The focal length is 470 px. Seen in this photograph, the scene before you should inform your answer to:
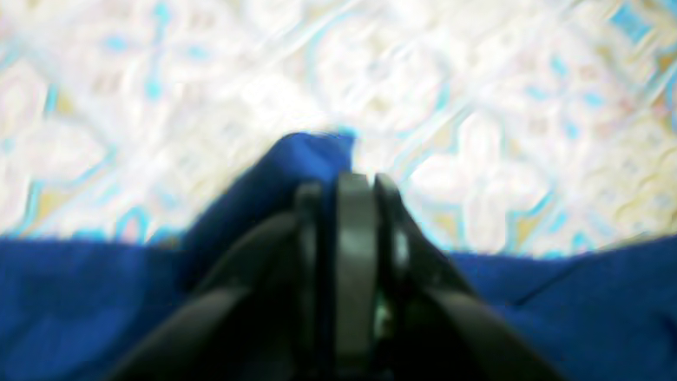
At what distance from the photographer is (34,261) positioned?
21.2cm

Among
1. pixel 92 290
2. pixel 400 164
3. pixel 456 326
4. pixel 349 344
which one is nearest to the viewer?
pixel 456 326

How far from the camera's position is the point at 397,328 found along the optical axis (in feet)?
0.32

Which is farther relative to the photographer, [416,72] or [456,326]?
[416,72]

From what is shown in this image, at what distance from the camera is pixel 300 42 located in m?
0.28

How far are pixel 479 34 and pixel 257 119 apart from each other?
0.16m

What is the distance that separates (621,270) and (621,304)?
0.02 metres

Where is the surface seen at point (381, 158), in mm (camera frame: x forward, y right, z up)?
(267, 24, 17)

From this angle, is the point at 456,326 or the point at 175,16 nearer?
the point at 456,326

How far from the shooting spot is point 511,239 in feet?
0.87

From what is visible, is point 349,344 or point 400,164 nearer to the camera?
point 349,344

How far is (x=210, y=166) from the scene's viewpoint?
0.803ft

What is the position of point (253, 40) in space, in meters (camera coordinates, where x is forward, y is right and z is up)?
(0.276, -0.048, 0.084)

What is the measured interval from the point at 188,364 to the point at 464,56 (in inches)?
11.07

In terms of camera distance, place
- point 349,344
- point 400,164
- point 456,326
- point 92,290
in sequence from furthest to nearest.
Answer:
point 400,164 → point 92,290 → point 349,344 → point 456,326

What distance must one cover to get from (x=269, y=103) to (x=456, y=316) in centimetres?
20.9

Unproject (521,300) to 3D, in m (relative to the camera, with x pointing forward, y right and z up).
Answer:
(0.249, 0.099, -0.060)

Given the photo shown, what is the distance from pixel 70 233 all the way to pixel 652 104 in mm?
365

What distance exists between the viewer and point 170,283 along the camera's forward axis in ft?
0.71

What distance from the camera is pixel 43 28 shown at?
25.4 cm

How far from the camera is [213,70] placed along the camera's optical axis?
10.42 inches

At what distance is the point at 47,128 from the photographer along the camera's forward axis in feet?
0.77

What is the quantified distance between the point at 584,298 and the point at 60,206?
0.895ft
